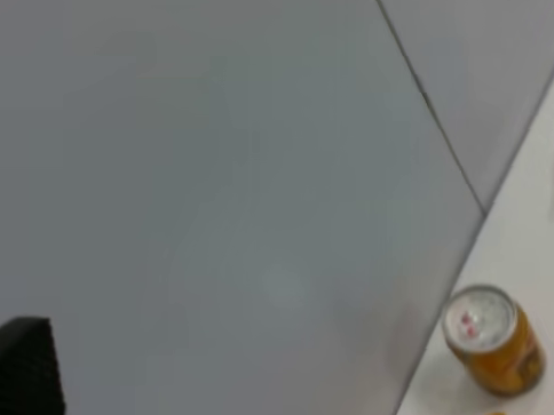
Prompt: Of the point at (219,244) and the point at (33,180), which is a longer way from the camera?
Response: the point at (219,244)

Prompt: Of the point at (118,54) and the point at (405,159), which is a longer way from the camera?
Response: the point at (405,159)

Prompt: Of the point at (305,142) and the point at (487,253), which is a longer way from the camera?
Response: the point at (487,253)

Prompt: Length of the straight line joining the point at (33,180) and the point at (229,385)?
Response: around 202 millimeters

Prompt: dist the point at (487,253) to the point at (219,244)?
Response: around 328 millimeters

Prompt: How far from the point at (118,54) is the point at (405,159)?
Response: around 273 millimeters

